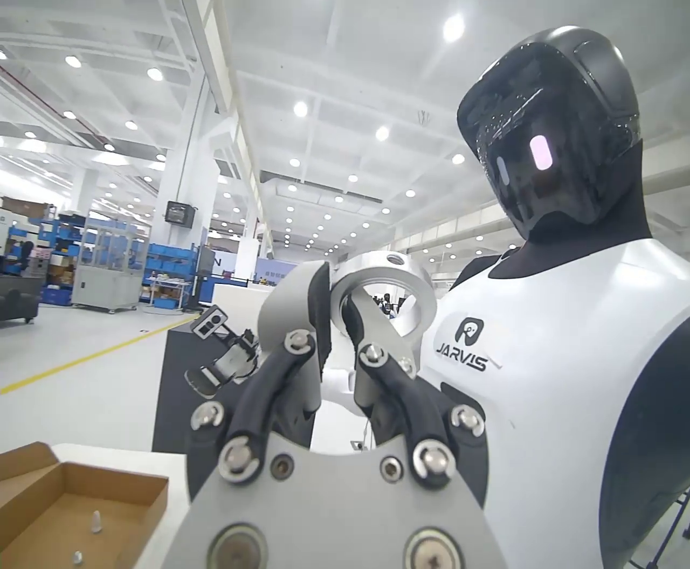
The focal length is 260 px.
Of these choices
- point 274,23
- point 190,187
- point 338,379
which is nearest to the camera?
point 338,379

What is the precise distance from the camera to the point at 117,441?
5.268 ft

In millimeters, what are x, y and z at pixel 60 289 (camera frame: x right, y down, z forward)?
(-5296, 33, 4606)

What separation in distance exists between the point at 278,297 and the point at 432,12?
452.8 cm

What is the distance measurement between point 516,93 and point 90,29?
6708 millimetres

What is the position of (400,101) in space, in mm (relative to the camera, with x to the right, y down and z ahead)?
(1093, -3143, 4234)

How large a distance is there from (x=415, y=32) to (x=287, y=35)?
1.82 meters

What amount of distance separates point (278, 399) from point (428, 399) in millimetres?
44

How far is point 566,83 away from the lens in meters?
0.22

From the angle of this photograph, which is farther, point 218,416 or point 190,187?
point 190,187

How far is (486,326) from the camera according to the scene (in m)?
0.26

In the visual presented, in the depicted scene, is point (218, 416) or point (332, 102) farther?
point (332, 102)

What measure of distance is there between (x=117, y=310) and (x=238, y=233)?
3.70 m

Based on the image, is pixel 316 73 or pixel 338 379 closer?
pixel 338 379

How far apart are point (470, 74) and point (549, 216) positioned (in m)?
4.75

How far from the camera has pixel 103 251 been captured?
486.8 cm

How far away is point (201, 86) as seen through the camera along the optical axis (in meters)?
4.64

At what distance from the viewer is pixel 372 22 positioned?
314.7 centimetres

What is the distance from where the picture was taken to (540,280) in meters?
0.25

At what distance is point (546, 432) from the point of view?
0.19 m

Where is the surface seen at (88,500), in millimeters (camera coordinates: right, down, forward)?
(-476, 408, 437)

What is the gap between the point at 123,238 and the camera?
5.12 m

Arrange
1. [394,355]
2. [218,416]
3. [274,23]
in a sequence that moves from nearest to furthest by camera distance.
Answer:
[218,416] < [394,355] < [274,23]
